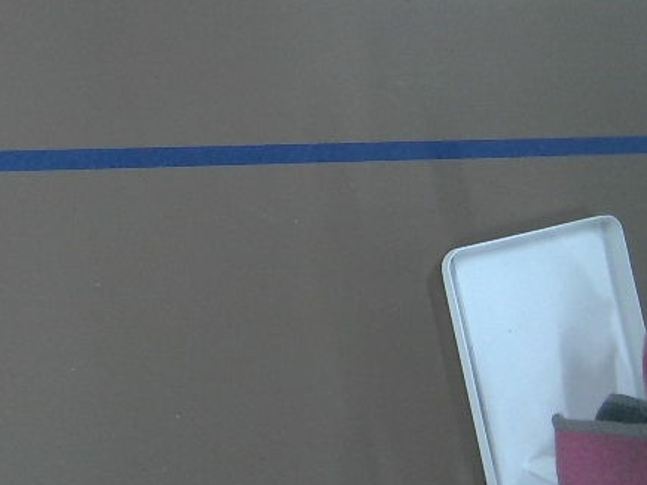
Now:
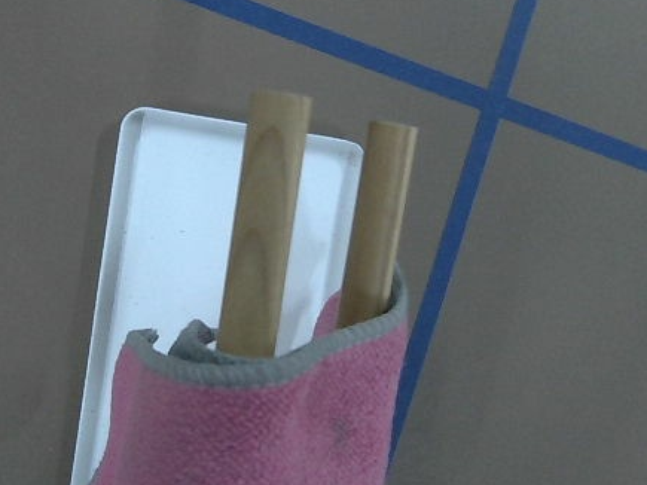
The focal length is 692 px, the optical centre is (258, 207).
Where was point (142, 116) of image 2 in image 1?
[452, 257]
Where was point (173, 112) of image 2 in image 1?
[469, 243]
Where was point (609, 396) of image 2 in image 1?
out of view
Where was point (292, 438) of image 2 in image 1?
out of view
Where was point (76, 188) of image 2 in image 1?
[425, 328]
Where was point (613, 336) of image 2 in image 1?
out of view
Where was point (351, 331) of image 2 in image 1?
out of view
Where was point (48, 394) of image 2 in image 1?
out of view
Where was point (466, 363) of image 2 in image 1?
out of view
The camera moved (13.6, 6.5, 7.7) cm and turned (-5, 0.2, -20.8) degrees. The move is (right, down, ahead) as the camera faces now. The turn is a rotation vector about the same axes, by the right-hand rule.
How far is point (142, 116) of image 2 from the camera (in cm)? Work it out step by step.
Same point in image 1: (452, 257)
Lens distortion: small
Corrected for the turn = (452, 257) rotated by (5, -0.2, 20.8) degrees = (429, 262)
Disparity in x = 429 - 142 = 287 px
Pixels from centre = 429 - 258 = 171 px
Depth = (focal length * move right - pixels from centre * move ahead) / disparity = (692 * 13.6 - 171 * 7.7) / 287 = (9411.2 - 1316.7) / 287 = 8094.5 / 287 = 28.2 cm
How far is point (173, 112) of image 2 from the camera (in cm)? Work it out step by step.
Same point in image 1: (469, 243)
Lens distortion: small
Corrected for the turn = (469, 243) rotated by (5, -0.2, 20.8) degrees = (450, 256)
Disparity in x = 450 - 173 = 277 px
Pixels from centre = 450 - 258 = 192 px
Depth = (focal length * move right - pixels from centre * move ahead) / disparity = (692 * 13.6 - 192 * 7.7) / 277 = (9411.2 - 1478.4) / 277 = 7932.8 / 277 = 28.6 cm
